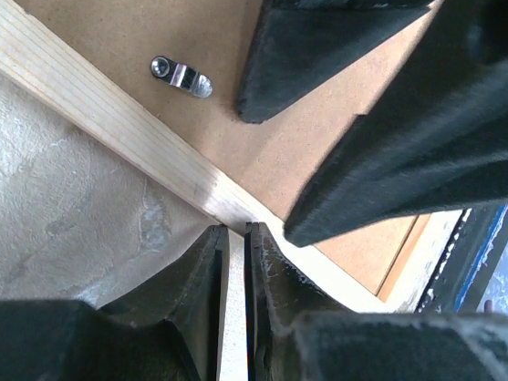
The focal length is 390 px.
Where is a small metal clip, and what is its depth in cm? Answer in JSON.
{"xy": [171, 71], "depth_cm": 12.4}
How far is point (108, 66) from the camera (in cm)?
11.3
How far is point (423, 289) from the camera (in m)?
0.313
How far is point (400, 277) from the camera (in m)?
0.243
